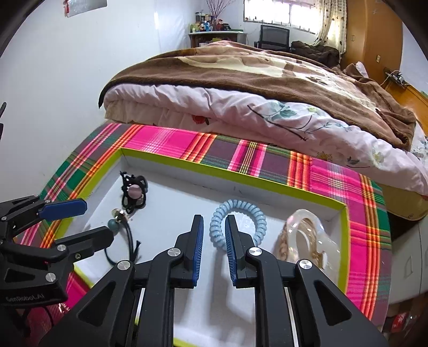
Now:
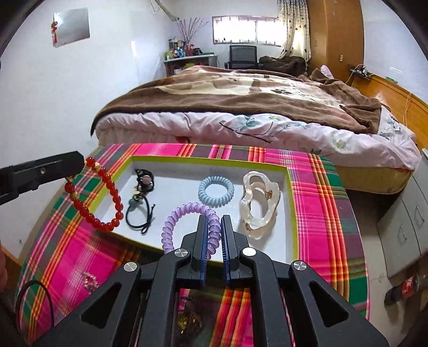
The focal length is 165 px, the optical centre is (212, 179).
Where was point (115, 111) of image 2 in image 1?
[125, 81]
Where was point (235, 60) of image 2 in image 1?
[266, 41]
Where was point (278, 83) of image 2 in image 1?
[313, 71]
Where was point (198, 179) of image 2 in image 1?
[214, 199]
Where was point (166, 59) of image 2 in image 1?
[192, 32]
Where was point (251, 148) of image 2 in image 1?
[292, 154]
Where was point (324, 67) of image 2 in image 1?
[359, 63]
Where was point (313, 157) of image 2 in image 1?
[365, 181]
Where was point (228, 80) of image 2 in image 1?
[258, 59]
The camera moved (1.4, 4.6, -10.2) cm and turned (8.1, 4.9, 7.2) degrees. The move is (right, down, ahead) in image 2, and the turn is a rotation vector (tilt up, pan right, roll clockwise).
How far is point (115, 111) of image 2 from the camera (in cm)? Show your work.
In image 1: (125, 81)
Lens distortion: too large to triangulate
Depth ≈ 65.1 cm
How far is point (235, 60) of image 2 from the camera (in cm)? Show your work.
In image 1: (266, 41)
Lens distortion: too large to triangulate
Depth ≈ 207.1 cm
